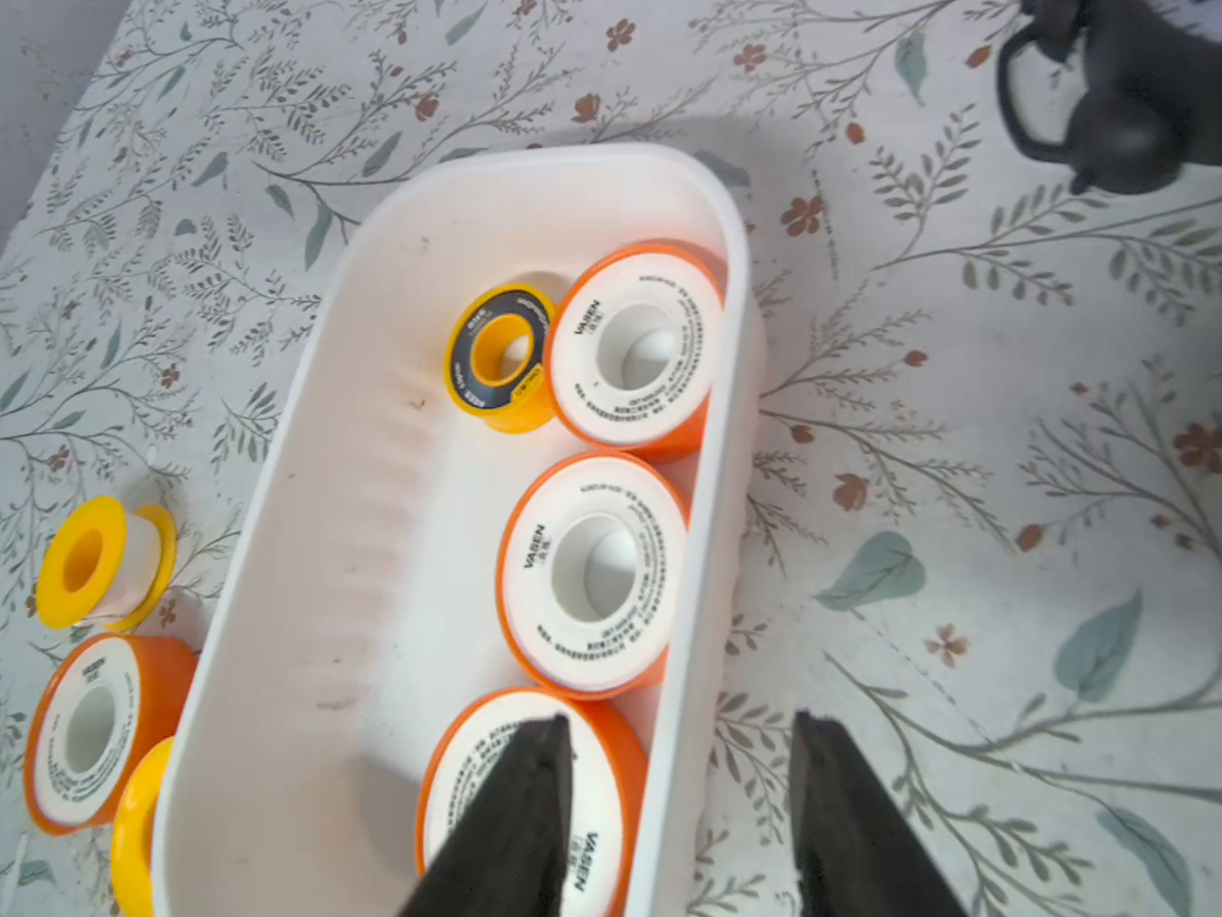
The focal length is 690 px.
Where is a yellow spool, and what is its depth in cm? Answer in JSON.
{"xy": [497, 387], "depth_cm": 26.9}
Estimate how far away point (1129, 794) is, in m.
0.17
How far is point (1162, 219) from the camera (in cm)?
21.5
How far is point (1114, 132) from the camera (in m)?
0.21
